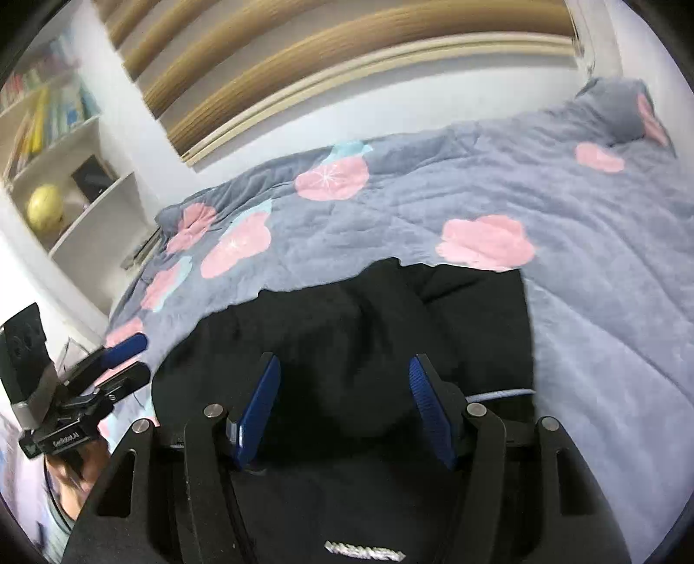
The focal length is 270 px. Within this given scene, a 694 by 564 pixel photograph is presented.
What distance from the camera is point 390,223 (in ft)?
1.564

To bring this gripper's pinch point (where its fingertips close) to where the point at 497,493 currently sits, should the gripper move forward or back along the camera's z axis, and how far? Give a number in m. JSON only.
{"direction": "back", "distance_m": 0.091}

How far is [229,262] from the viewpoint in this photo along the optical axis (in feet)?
1.971

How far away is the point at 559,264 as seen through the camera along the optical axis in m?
0.278

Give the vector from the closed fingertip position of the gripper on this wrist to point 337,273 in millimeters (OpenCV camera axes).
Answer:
(-14, -61, 317)

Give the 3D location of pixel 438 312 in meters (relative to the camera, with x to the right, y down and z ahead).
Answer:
(0.105, 0.026, 0.283)

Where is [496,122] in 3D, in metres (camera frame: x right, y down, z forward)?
(0.395, -0.432, 0.511)

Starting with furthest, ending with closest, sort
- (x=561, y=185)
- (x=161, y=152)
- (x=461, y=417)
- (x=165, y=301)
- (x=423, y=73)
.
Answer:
1. (x=161, y=152)
2. (x=165, y=301)
3. (x=423, y=73)
4. (x=561, y=185)
5. (x=461, y=417)

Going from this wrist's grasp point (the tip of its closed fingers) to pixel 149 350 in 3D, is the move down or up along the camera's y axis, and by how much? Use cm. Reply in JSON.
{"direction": "down", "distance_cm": 12.1}

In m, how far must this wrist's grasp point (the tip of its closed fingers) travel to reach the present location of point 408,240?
0.341

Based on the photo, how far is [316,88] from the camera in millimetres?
573

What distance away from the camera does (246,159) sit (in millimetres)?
800

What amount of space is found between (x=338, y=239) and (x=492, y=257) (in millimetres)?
284

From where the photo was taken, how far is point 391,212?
49.8 centimetres

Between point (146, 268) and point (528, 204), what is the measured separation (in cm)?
121.5

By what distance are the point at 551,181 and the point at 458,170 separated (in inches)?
8.08

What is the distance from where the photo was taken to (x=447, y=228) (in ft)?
1.352

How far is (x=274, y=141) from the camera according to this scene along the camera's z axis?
0.743 m

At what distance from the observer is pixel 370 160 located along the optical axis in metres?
0.623

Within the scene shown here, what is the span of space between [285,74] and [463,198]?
58.1 centimetres

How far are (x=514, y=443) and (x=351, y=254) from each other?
0.426 meters

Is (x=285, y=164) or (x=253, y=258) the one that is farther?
(x=285, y=164)

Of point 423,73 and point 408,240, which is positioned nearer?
point 408,240

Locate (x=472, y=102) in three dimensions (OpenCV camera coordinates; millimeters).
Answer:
(361, -529, 555)

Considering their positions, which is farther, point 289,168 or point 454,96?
point 289,168

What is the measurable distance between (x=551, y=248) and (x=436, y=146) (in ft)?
1.293

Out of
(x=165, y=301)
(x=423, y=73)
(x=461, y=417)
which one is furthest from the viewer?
(x=165, y=301)
